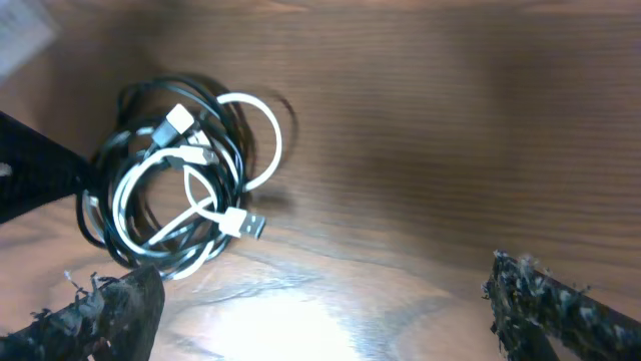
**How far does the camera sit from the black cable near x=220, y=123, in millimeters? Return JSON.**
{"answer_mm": 220}

